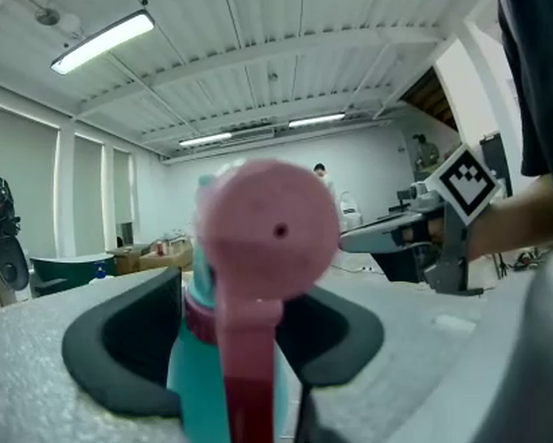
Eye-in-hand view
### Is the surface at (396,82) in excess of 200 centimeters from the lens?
Yes

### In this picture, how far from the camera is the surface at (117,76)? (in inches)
Maybe 64.0 inches.

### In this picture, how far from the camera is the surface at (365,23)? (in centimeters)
175.1 centimeters, roughly.

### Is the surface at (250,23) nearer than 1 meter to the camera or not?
No

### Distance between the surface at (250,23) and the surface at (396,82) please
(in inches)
Roughly 138.6 inches.

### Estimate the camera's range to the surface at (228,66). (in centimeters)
The camera is 190.3 centimeters from the surface at (228,66).

